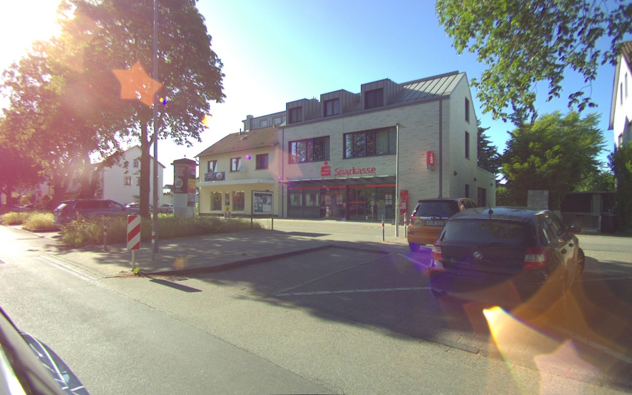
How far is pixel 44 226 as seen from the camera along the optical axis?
61.0 feet

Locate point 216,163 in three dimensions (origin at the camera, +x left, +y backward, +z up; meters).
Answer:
(9.64, -33.38, 3.30)

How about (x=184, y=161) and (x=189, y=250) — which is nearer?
(x=189, y=250)

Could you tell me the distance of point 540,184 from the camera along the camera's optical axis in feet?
56.0

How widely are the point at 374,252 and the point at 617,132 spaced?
855 inches

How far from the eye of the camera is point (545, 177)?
58.1 feet

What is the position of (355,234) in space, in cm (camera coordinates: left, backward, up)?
(-202, -1500, -171)

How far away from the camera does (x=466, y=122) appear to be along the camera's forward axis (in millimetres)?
23103

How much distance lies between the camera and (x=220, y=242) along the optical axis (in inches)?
506

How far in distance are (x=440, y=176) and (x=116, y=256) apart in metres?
17.1

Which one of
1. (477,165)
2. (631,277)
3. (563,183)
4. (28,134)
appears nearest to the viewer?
(631,277)

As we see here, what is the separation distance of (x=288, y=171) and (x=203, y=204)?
11730 millimetres

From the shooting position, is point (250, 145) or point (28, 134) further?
point (250, 145)

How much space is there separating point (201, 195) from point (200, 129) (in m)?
17.8

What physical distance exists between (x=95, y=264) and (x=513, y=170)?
730 inches

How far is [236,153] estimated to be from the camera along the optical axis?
3018 centimetres

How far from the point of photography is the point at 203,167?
3383cm

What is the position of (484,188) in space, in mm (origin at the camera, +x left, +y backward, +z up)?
(-14795, -28100, 630)

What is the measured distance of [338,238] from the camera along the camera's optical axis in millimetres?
13505

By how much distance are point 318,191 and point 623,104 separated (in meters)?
19.3

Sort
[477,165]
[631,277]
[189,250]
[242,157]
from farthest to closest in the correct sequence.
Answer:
[242,157] → [477,165] → [189,250] → [631,277]

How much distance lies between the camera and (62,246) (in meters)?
12.5

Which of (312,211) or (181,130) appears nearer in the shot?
(181,130)
